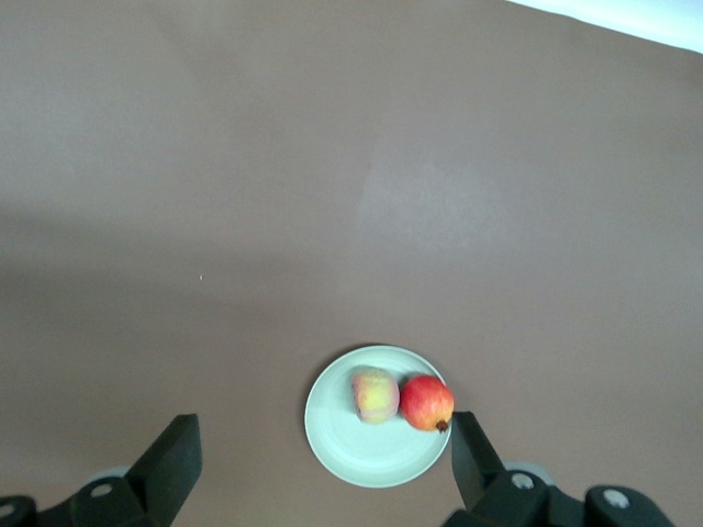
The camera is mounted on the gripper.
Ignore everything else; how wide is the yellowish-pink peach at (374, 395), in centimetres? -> 6.6 cm
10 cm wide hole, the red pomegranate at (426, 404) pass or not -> Yep
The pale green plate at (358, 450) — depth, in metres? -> 0.664 m
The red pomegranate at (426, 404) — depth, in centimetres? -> 60.2 cm
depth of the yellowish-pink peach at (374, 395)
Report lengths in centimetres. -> 60.9 cm
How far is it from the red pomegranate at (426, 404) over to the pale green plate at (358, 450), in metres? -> 0.147 m
